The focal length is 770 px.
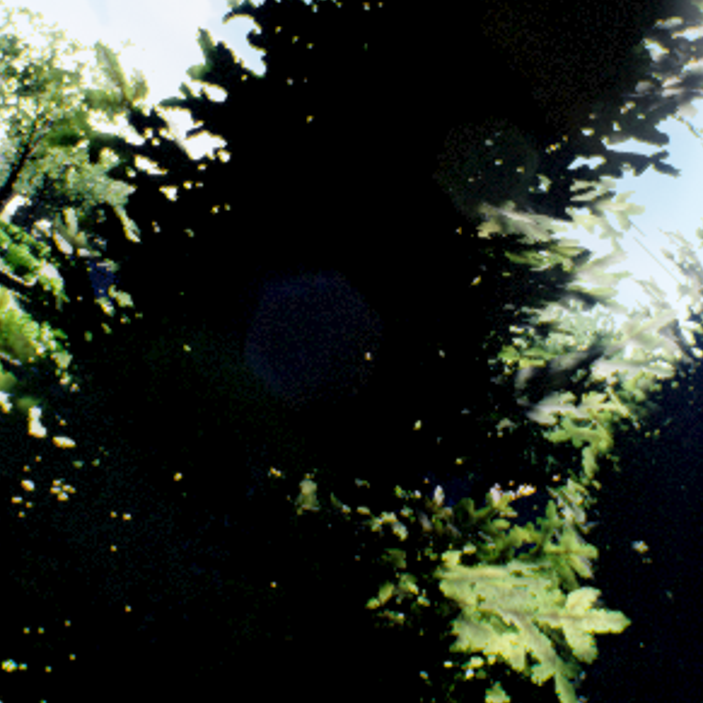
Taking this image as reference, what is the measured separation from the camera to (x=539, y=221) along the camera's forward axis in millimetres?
5641

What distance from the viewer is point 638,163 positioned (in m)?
4.59

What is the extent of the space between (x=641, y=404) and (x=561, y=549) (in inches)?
152

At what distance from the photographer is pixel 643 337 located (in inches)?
194

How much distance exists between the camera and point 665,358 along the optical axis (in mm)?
8233

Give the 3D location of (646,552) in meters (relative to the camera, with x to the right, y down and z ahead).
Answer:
(3.28, 2.14, 8.65)

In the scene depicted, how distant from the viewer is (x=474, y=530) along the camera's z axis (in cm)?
569

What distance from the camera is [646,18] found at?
4862 millimetres

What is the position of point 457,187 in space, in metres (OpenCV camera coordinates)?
(0.57, -0.88, 3.94)

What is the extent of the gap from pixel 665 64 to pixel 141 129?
3.81 m

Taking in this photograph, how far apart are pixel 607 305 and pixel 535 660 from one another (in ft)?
14.4

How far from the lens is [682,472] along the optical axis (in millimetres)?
7250

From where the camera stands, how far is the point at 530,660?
7.78 m

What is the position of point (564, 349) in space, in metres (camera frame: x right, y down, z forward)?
(10.26, -0.28, 36.30)

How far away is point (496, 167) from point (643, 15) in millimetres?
1454

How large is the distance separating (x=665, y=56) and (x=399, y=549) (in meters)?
4.14

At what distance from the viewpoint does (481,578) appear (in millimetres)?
4937
